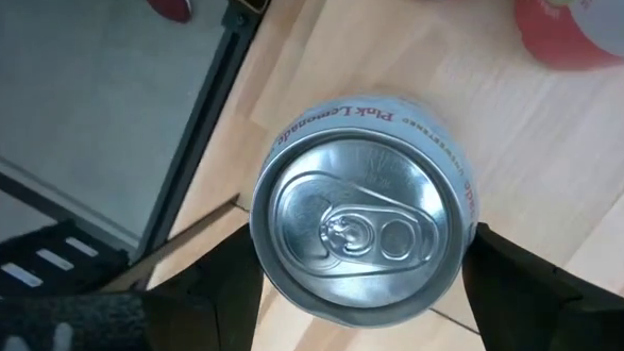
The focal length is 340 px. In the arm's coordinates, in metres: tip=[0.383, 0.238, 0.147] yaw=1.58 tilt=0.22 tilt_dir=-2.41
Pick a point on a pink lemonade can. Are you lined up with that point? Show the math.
Pink lemonade can: at (360, 238)
Spot straight below the gripper: (365, 239)
Error right in the picture ≈ 0.000 m
Error up in the picture ≈ 0.008 m
Picture right, in the arm's axes = (cos(yaw), sin(yaw)) = (cos(1.58), sin(1.58)) = (-0.009, 1.000)
Picture up, in the arm's axes = (-sin(yaw), cos(yaw)) = (-1.000, -0.009)
Move = error right · picture right + error up · picture up = 0.000 · (-0.009, 1.000) + 0.008 · (-1.000, -0.009) = (-0.008, 0.000) m
Target = tip + move = (0.383, 0.238) + (-0.008, 0.000) = (0.375, 0.238) m
Length of the move = √((-0.008)² + 0.000²) = 0.008 m
Lined up (within 0.02 m)? 0.008 < 0.02, so yes
